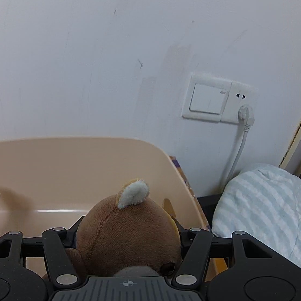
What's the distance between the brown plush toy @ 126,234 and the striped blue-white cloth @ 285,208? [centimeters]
29.4
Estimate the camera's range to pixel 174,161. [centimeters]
40.4
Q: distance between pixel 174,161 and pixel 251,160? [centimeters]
23.7
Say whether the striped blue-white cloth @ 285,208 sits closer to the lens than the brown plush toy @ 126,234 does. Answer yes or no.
no
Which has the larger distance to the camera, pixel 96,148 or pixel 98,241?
pixel 96,148
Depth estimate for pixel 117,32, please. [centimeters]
26.2
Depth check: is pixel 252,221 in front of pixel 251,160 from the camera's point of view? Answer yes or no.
yes
